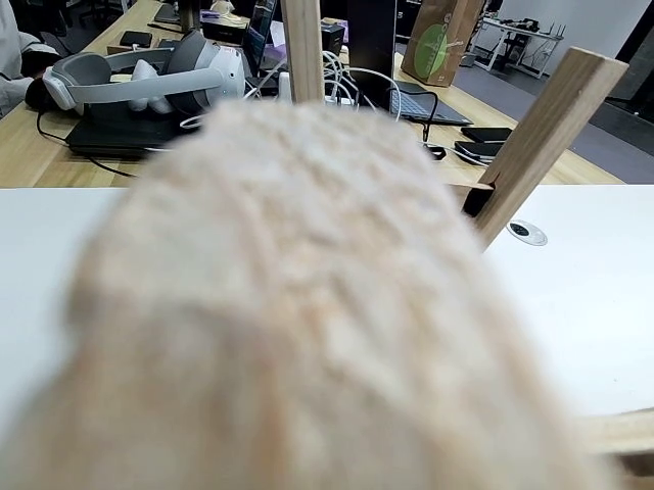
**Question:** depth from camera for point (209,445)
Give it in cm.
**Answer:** Roughly 4.0 centimeters.

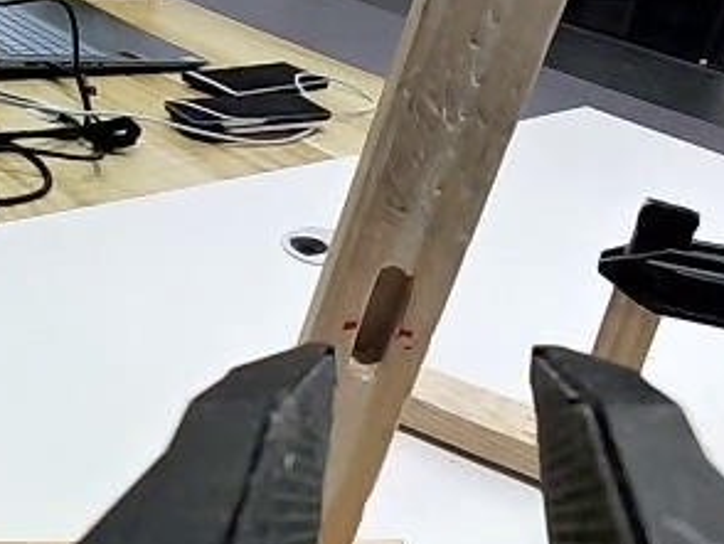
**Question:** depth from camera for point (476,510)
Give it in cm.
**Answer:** Roughly 33.3 centimeters.

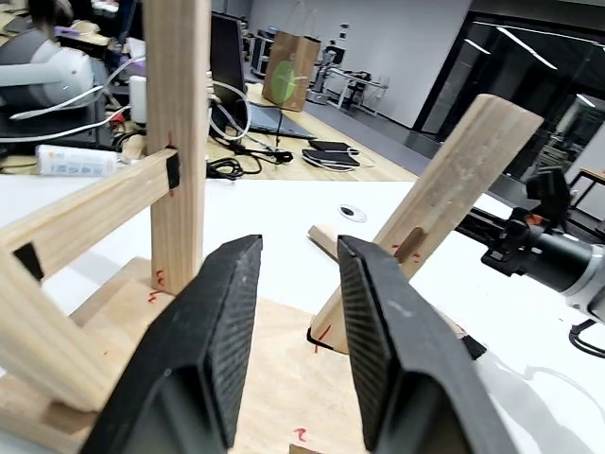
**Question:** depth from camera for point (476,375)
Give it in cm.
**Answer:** Roughly 5.2 centimeters.

